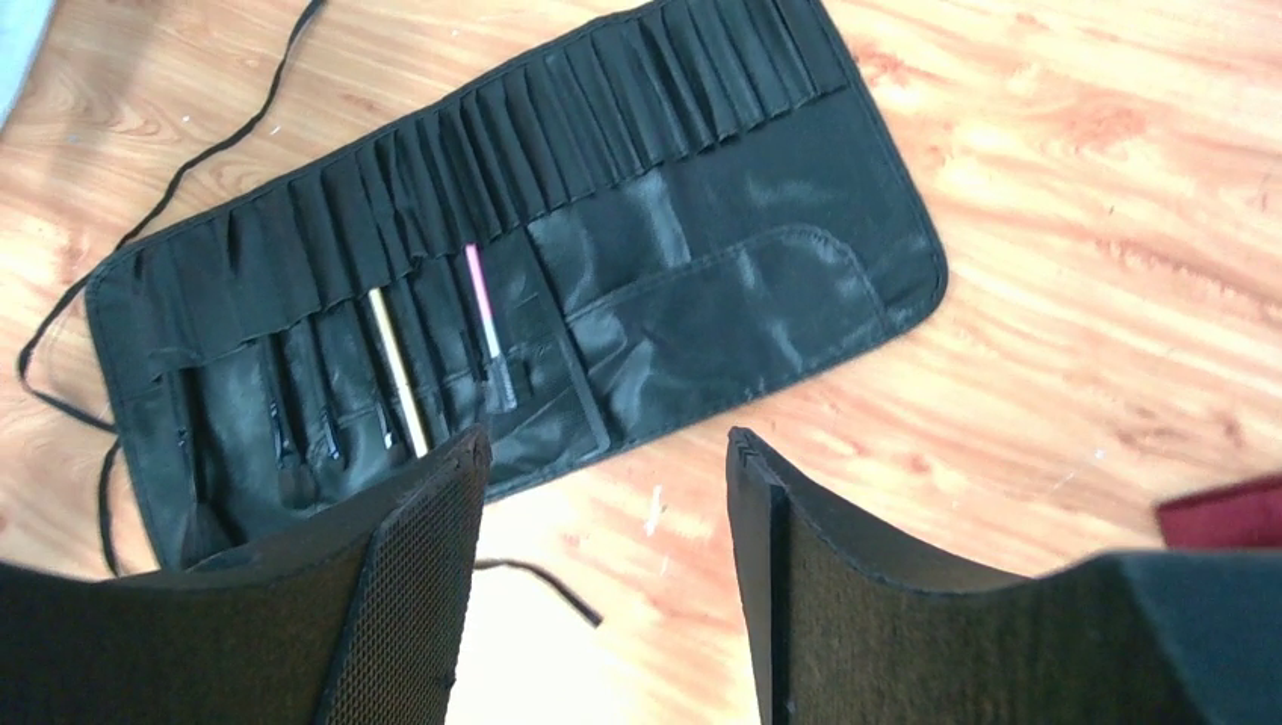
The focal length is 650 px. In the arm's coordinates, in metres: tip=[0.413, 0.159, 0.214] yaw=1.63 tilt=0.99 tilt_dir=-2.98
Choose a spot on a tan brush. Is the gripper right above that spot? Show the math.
Tan brush: pixel (396, 370)
Spot straight below the gripper: (681, 437)
Gap right in the image ≈ -0.159 m
Gap up in the image ≈ 0.035 m
Image right, in the arm's axes = (cos(yaw), sin(yaw)) = (cos(1.63), sin(1.63)) = (-0.059, 0.998)
Image up, in the arm's axes = (-sin(yaw), cos(yaw)) = (-0.998, -0.059)
Move = gap right × image right + gap up × image up = -0.159 × (-0.059, 0.998) + 0.035 × (-0.998, -0.059) = (-0.026, -0.161) m
New position = tip + move = (0.413, 0.159) + (-0.026, -0.161) = (0.387, -0.002) m
Distance to move = √((-0.026)² + (-0.161)²) = 0.163 m
Lined up (within 0.02 m)? 0.163 ≥ 0.02, so no
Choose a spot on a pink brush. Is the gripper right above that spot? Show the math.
Pink brush: pixel (484, 310)
Spot straight below the gripper: (681, 437)
Gap right in the image ≈ -0.107 m
Gap up in the image ≈ 0.068 m
Image right, in the arm's axes = (cos(yaw), sin(yaw)) = (cos(1.63), sin(1.63)) = (-0.059, 0.998)
Image up, in the arm's axes = (-sin(yaw), cos(yaw)) = (-0.998, -0.059)
Move = gap right × image right + gap up × image up = -0.107 × (-0.059, 0.998) + 0.068 × (-0.998, -0.059) = (-0.062, -0.111) m
New position = tip + move = (0.413, 0.159) + (-0.062, -0.111) = (0.351, 0.048) m
Distance to move = √((-0.062)² + (-0.111)²) = 0.127 m
Lined up (within 0.02 m)? 0.127 ≥ 0.02, so no
